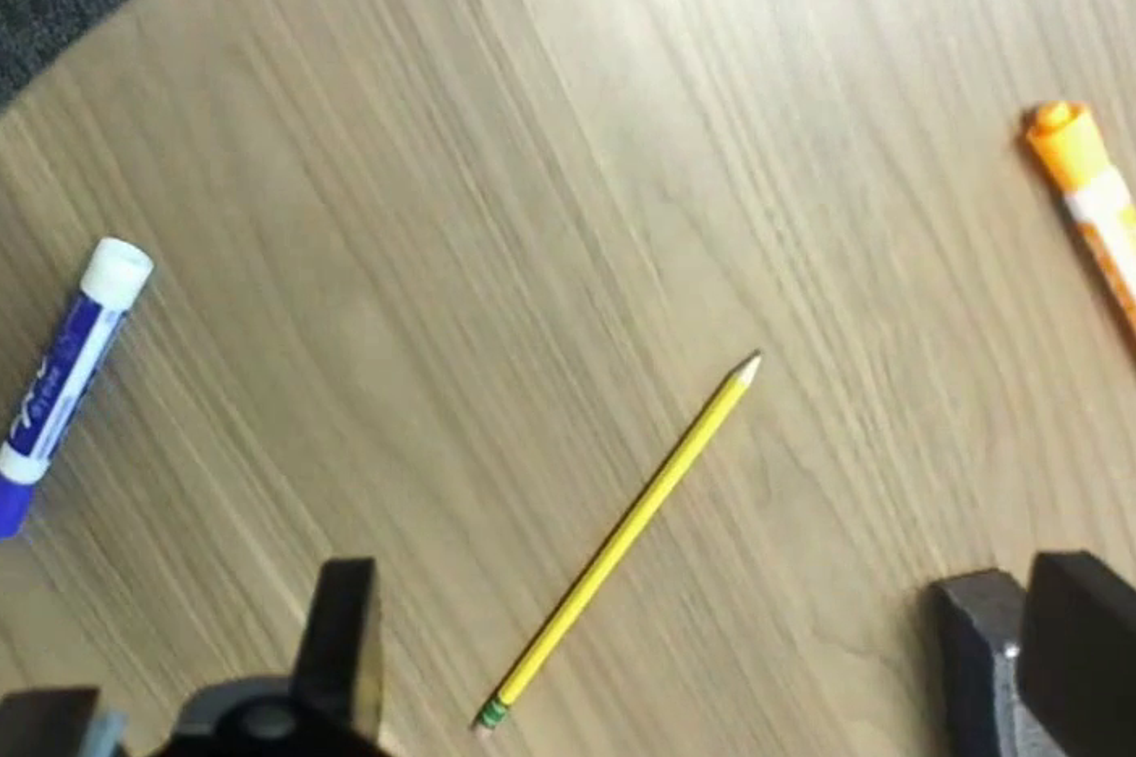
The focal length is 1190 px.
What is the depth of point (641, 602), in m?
0.462
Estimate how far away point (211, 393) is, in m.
0.422
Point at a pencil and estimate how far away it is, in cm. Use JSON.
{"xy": [735, 384], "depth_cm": 42.6}
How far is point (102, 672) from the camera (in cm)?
46.7
